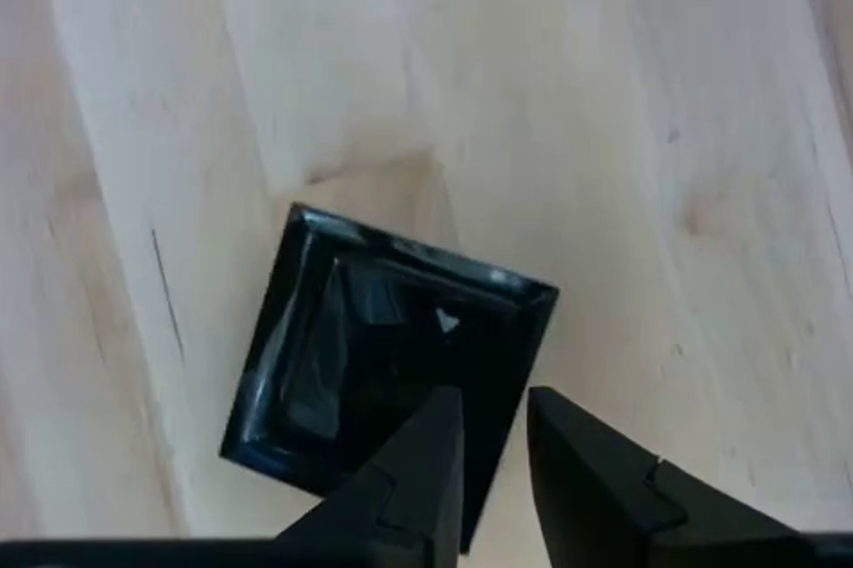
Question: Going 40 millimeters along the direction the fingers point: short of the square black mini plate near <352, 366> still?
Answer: no

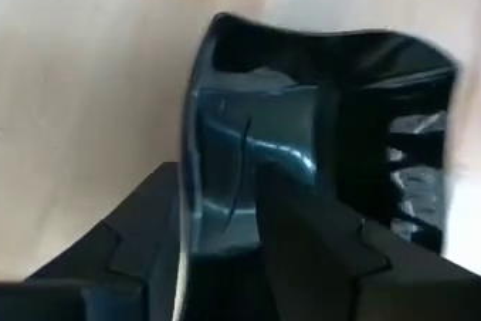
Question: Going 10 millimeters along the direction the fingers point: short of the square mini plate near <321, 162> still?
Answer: yes

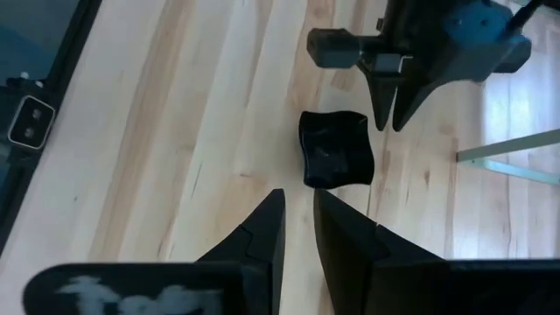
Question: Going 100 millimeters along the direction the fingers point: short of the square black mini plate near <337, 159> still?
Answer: yes

